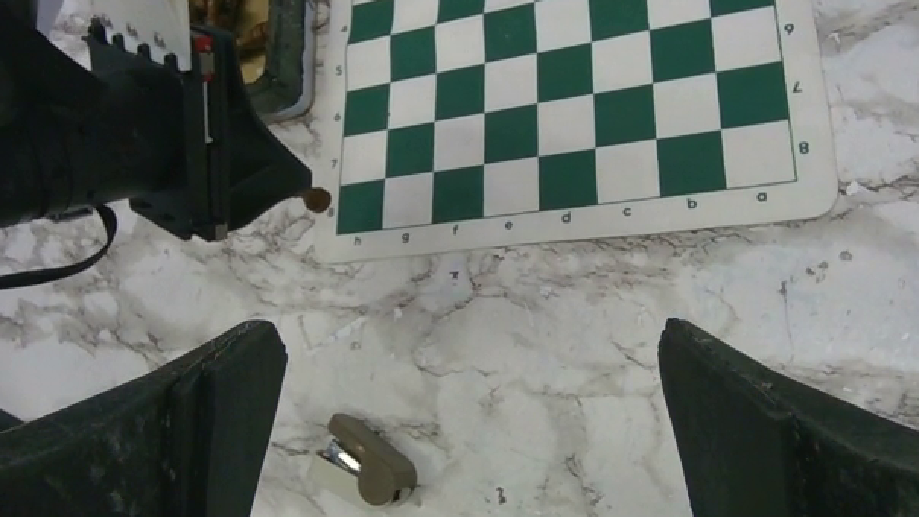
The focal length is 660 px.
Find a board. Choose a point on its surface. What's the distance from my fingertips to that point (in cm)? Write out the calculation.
Where the fingertips would meet: at (467, 336), depth ≈ 14.9 cm
Board: at (574, 96), depth ≈ 42.3 cm
Forward = object depth − fingertip depth = 42.3 − 14.9 = 27.4 cm
Right of the fingertips ≈ 5.9 cm
Down from the fingertips ≈ -11.8 cm
Straight-line distance = √(forward² + right² + down²) = √(27.4² + 5.9² + (-11.8)²) = 30.4 cm
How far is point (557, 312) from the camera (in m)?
0.40
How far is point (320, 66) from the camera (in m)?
0.51
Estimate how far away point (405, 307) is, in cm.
43.4
